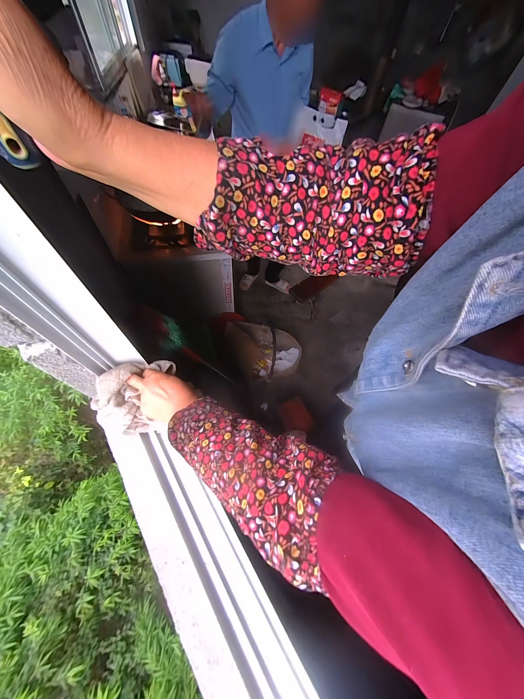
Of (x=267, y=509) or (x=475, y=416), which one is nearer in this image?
(x=475, y=416)

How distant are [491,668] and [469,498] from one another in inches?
2.47

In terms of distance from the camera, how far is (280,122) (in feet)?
3.506

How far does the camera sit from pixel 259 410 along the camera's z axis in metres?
1.489

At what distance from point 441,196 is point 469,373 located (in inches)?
5.51

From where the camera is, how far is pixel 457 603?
4.30 inches

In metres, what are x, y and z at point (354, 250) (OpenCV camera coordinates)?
(0.090, -0.096, 0.225)

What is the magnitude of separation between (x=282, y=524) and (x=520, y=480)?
0.155 meters

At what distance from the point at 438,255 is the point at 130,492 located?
55.2 cm

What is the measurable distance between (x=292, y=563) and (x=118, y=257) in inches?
49.18

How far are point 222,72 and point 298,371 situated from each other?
1.425m

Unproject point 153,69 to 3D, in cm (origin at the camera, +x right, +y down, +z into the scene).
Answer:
(-75.2, -194.4, 160.1)

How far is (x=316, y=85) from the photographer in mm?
1725

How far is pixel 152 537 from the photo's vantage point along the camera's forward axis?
15.06 inches

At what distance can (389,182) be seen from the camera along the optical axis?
0.609ft

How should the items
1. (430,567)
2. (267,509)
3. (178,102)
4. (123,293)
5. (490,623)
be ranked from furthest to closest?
(178,102) → (123,293) → (267,509) → (430,567) → (490,623)

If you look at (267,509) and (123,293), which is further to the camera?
(123,293)

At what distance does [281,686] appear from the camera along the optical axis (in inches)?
12.49

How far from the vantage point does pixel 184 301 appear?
1336mm

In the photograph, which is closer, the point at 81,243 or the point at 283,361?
the point at 81,243

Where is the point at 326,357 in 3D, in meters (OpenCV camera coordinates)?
(0.467, 0.055, 1.658)

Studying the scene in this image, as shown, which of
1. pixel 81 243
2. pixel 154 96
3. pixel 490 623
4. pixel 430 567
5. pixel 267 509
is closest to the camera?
pixel 490 623

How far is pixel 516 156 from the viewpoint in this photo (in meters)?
0.142
